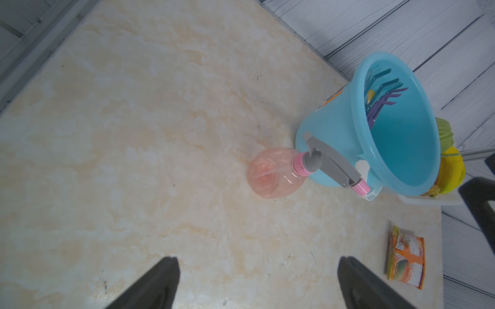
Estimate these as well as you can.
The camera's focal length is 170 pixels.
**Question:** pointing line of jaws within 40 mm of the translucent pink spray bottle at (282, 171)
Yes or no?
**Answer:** no

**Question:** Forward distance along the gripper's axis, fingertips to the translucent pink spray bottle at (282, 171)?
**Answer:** About 163 mm, forward only.

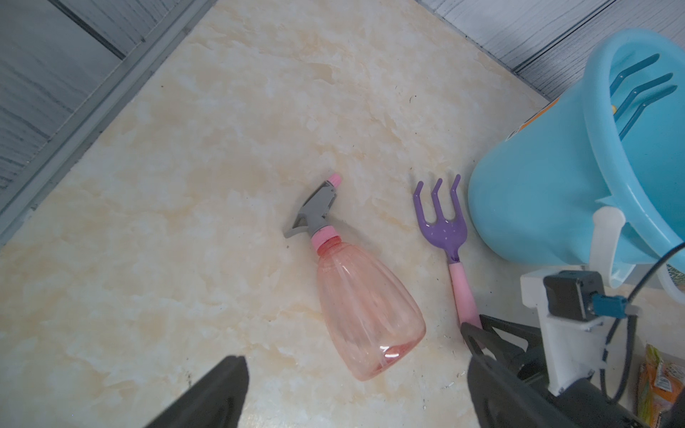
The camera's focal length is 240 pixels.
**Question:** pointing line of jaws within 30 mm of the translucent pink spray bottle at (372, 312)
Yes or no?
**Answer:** no

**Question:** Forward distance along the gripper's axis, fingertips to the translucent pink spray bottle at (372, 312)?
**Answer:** About 88 mm, forward only.

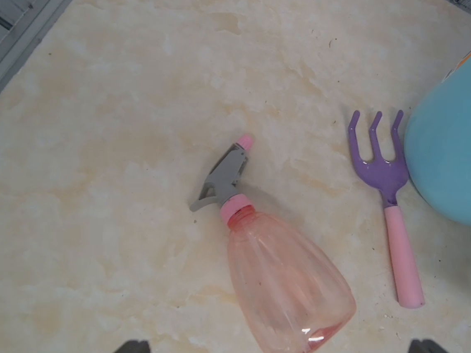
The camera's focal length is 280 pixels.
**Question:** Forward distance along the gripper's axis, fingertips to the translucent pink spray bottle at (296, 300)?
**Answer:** About 84 mm, forward only.

